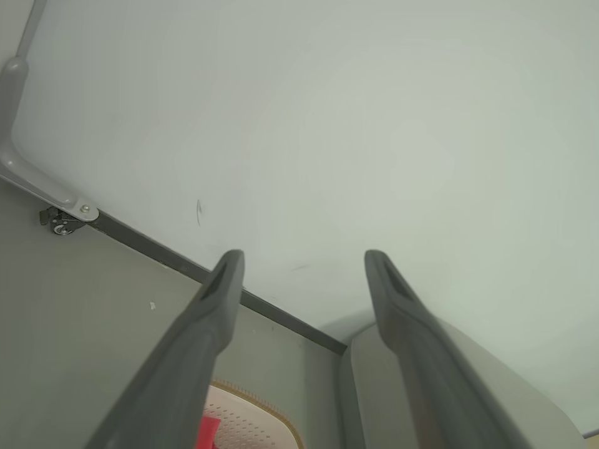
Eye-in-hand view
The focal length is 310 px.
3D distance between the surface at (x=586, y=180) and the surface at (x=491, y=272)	11.0 inches.
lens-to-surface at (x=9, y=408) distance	15.2 inches.
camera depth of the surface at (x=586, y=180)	22.5 inches.
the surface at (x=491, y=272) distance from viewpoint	28.5 inches.
